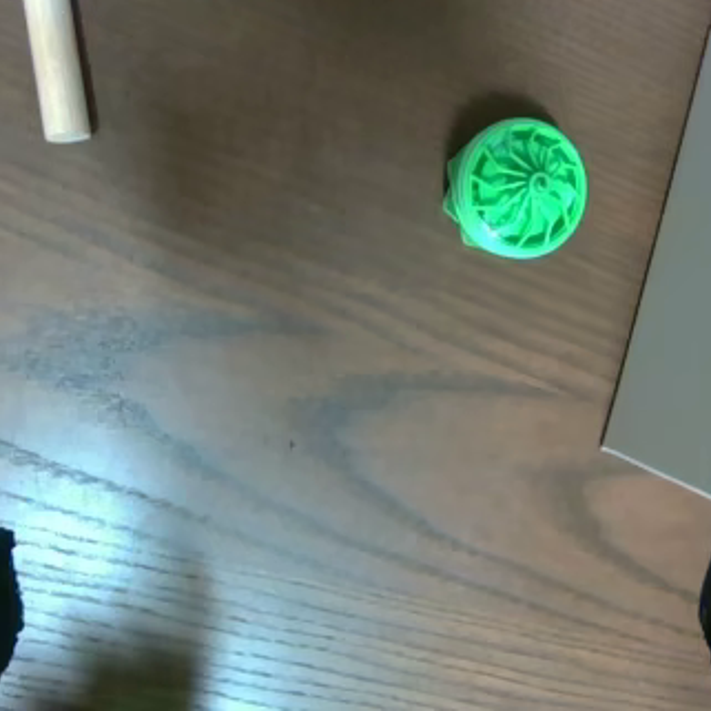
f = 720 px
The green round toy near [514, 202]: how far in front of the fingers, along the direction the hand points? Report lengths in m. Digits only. 0.183
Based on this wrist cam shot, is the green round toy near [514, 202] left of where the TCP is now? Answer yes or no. no
